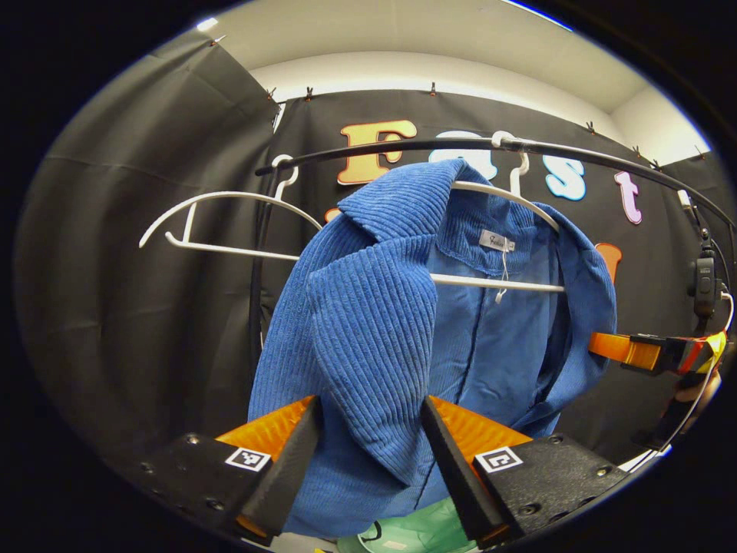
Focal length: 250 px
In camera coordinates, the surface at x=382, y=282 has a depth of 114mm.
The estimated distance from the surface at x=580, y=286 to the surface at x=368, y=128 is 957mm.
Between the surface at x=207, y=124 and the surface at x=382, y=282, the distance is 875mm.
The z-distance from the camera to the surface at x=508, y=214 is 233mm.
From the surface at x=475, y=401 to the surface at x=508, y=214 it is 258mm.
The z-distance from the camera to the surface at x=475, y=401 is 250mm.
